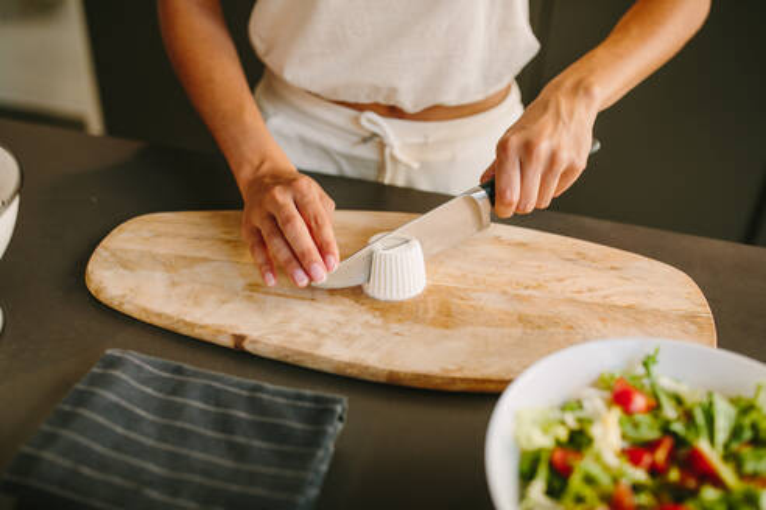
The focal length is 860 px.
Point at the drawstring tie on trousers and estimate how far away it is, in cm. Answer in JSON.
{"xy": [386, 139], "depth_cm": 112.3}
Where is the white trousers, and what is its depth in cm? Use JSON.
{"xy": [383, 139], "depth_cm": 112.6}
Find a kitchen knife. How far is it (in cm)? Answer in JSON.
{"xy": [428, 230], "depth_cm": 92.5}
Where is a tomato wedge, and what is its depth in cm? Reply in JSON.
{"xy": [631, 398], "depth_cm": 67.5}
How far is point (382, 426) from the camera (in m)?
0.769
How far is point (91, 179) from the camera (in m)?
1.089
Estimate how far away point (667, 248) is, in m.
0.997
